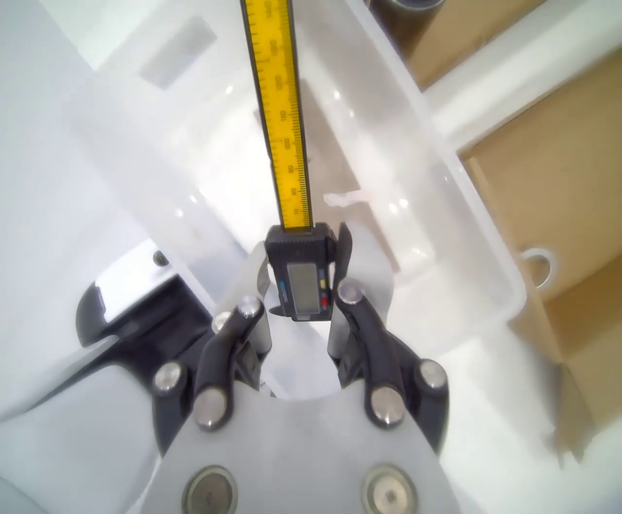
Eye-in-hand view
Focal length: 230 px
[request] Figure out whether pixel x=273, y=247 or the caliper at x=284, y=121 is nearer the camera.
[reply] The caliper at x=284, y=121.
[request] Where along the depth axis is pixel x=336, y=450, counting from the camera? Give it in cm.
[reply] 5.1 cm.
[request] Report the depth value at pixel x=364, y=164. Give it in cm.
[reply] 23.1 cm.
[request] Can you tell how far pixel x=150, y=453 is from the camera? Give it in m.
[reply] 0.333 m.
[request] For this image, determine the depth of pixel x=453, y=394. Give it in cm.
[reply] 28.3 cm.
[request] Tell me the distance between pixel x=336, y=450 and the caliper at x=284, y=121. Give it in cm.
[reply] 10.1 cm.
